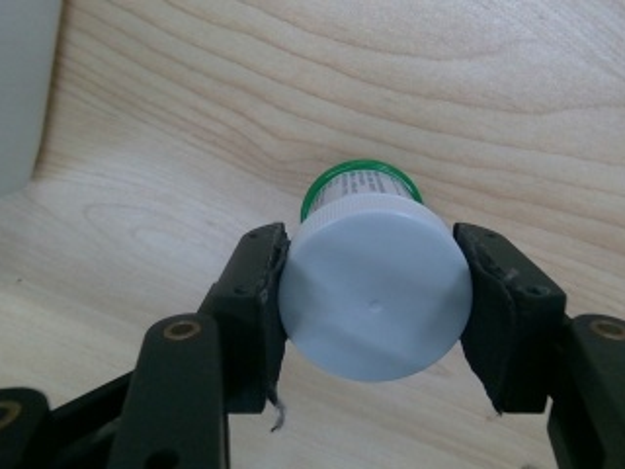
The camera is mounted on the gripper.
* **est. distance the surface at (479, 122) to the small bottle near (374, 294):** 4 inches.
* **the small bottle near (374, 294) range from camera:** 3 inches.
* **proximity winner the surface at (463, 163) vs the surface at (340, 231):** The surface at (340, 231).
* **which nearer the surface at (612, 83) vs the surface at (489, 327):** The surface at (489, 327).
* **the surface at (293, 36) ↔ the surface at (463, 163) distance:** 3 inches.
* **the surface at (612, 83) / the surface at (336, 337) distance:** 5 inches.
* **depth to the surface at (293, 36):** 6 inches.
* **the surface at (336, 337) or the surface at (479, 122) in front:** The surface at (336, 337).
